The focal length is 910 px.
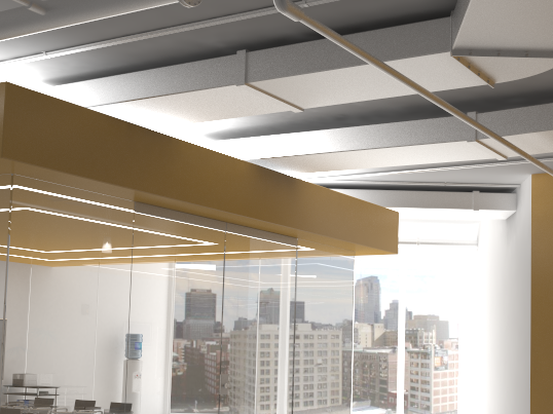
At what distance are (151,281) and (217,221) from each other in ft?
4.81

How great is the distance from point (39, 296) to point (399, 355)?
45.2 feet

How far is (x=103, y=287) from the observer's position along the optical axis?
32.7ft

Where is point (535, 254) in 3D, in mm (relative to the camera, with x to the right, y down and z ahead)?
(3999, 725, 13861)

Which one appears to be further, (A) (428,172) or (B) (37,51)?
(A) (428,172)

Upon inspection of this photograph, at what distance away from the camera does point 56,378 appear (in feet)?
30.6

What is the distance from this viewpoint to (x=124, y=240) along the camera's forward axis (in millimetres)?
10287

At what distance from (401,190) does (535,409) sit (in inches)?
168

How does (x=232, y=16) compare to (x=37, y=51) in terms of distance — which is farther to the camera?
(x=37, y=51)

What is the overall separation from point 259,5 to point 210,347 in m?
5.07

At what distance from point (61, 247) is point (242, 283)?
125 inches

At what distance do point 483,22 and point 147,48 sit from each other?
140 inches

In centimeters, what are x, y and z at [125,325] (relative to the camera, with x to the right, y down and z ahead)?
(-167, 132, 1020)

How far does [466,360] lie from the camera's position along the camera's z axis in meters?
20.5

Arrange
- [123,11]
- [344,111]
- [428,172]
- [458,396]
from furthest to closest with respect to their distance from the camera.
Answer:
[458,396], [428,172], [344,111], [123,11]

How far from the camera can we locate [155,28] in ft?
27.7

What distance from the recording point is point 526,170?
13.8m

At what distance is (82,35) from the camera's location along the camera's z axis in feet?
28.6

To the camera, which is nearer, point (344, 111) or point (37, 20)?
point (37, 20)

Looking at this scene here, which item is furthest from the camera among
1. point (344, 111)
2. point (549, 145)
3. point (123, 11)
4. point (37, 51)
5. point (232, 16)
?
point (344, 111)

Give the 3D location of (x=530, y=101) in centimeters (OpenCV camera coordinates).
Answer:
(285, -119, 1017)

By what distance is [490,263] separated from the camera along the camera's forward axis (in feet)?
57.7

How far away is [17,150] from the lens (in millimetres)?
8507
